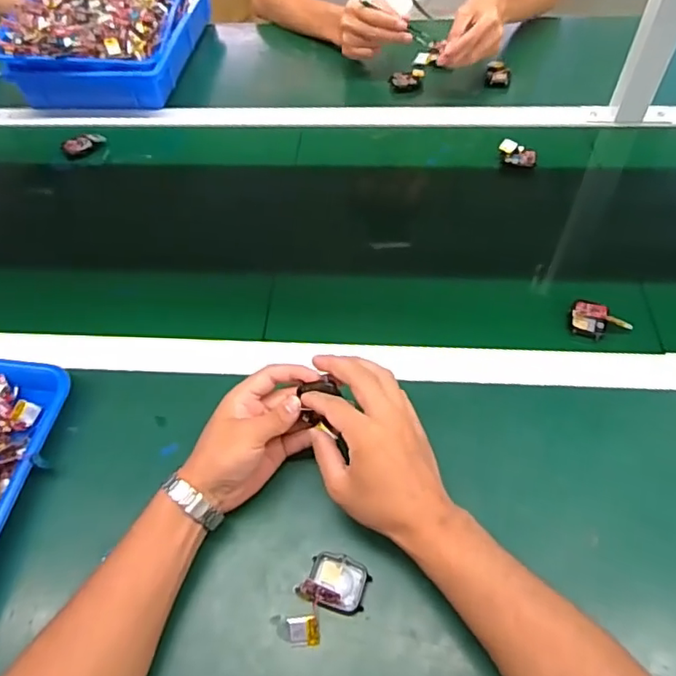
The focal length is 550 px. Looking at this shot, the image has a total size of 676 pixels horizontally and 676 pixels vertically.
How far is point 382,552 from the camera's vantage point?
1.495 ft

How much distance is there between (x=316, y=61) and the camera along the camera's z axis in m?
0.90

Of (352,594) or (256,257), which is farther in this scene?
(256,257)

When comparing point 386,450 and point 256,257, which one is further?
point 256,257

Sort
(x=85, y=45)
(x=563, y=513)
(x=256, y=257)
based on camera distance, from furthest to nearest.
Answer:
(x=256, y=257)
(x=85, y=45)
(x=563, y=513)

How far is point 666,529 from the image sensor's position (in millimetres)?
446

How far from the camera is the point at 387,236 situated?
1.33m

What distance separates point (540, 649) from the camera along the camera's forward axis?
1.144 feet

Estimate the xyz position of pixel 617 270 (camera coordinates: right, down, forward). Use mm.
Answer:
(448, -108, 885)

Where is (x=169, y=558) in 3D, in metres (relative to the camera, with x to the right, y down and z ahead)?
(-0.125, 0.163, 0.409)

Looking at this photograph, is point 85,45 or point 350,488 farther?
point 85,45

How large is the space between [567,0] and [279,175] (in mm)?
1896

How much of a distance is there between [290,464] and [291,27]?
80.0 centimetres

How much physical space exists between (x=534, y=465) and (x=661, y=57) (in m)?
0.55

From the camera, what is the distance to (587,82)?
0.94m

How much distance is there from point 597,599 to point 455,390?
8.03 inches

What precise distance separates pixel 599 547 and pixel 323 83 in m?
0.77

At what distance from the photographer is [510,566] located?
1.232 ft

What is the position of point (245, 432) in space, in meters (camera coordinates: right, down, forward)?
(-0.073, 0.074, 0.435)

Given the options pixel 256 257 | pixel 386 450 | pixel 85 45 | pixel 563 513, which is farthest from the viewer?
pixel 256 257

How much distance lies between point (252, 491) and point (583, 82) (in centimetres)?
89.1

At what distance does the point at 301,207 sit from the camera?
1.31m

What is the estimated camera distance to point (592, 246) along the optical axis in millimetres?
905
